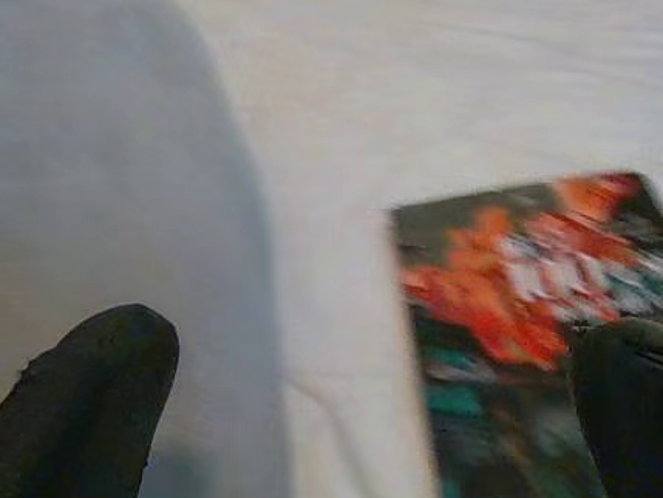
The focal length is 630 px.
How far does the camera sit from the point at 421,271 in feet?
1.10

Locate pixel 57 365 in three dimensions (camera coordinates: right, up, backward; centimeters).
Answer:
(-3.4, -1.5, -7.7)

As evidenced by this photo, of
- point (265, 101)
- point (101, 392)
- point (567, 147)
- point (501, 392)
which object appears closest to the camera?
point (101, 392)

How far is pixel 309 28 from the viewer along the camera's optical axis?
0.56m

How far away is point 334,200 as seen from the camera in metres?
0.39

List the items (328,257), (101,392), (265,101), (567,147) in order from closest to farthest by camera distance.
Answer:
(101,392) < (328,257) < (567,147) < (265,101)

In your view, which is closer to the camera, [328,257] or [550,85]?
[328,257]

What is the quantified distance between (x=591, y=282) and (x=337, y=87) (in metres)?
0.25

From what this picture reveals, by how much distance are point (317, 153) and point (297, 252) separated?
3.76 inches

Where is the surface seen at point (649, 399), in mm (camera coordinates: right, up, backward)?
(41, -19, -79)

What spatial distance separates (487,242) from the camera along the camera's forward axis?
1.133ft

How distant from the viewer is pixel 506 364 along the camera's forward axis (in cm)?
29.1

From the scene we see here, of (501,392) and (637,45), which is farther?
(637,45)

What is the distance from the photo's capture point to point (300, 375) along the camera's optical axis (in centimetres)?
30.2

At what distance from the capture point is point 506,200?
369 mm

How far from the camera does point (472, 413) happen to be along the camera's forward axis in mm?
276

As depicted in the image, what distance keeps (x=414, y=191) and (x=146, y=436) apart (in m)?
0.32

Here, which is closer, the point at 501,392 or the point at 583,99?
the point at 501,392

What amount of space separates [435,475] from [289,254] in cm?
15.2

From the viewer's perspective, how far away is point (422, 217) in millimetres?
368

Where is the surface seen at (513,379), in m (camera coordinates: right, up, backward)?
(0.084, -0.060, -0.285)

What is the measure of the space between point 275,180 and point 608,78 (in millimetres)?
254

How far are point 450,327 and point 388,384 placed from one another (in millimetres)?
43
